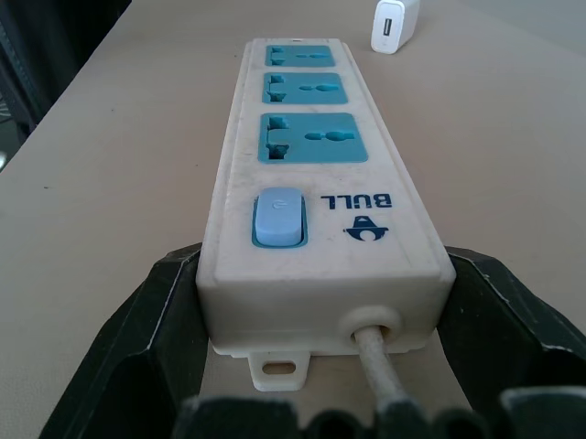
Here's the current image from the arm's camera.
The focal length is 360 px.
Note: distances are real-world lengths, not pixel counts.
The spot at pixel (46, 369) lies at a distance from the spot at pixel (502, 335) of about 11.1 cm.
Checking the spot at pixel (285, 144) against the spot at pixel (369, 207), the farther from the camera turns out to be the spot at pixel (285, 144).
The distance between the lens and the spot at pixel (46, 369) is 9.7 cm.
The camera is separated from the spot at pixel (277, 314) by 7.9 cm.
Seen from the camera, the spot at pixel (267, 208) lies at a depth of 8.4 cm.
The spot at pixel (502, 335) has a depth from the camera of 6.5 cm.
The scene depth at the spot at pixel (144, 347) is 5.8 cm.
